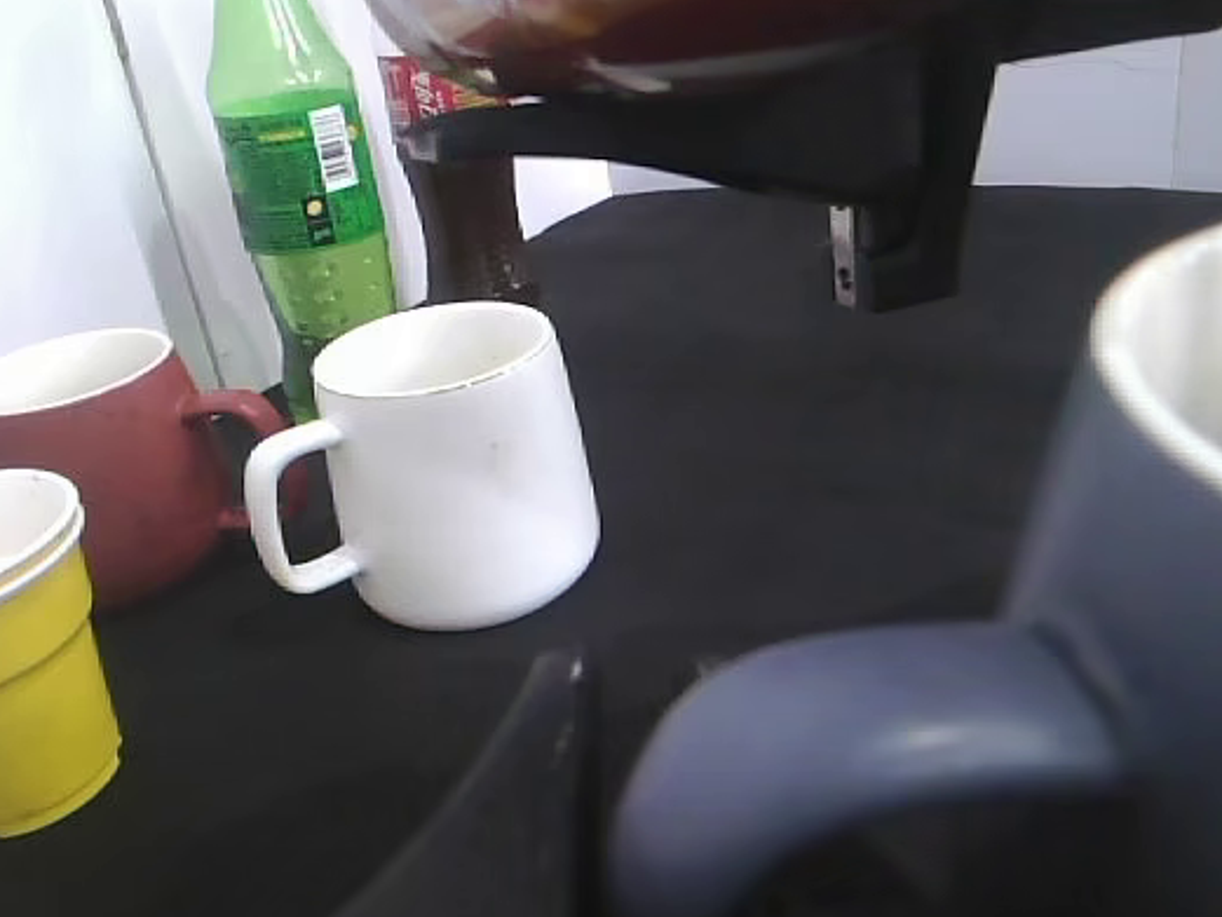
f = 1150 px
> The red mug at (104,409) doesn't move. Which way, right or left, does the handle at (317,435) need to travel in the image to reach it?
left
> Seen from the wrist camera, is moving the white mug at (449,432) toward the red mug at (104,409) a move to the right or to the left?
left
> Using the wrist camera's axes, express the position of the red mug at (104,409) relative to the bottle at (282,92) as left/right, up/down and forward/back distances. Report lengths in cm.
3.9 centimetres left, 13.2 centimetres down, 7.9 centimetres back
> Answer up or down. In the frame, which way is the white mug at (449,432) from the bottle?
down
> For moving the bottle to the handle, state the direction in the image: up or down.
down
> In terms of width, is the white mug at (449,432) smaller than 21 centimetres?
yes
